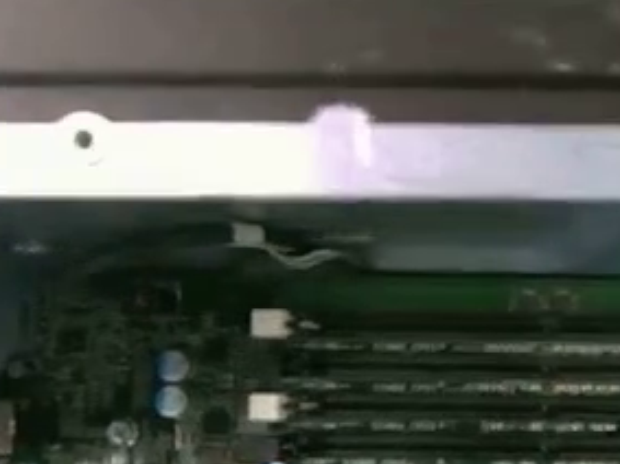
Where along the depth axis is the spot at pixel [592, 462], counting from the camera (metres)? Answer: The estimated depth of the spot at pixel [592, 462] from the camera is 0.210 metres.
How far away does the spot at pixel [49, 368] sit from the point where this was shot (metres)? Answer: The spot at pixel [49, 368] sits 0.234 metres from the camera.
What's the depth of the spot at pixel [193, 263] in this frame (metres)? Answer: The distance from the camera to the spot at pixel [193, 263] comes out to 0.225 metres.
What is the distance between the camera and the spot at pixel [196, 300] (metres)? Answer: The spot at pixel [196, 300] lies at roughly 0.232 metres from the camera.
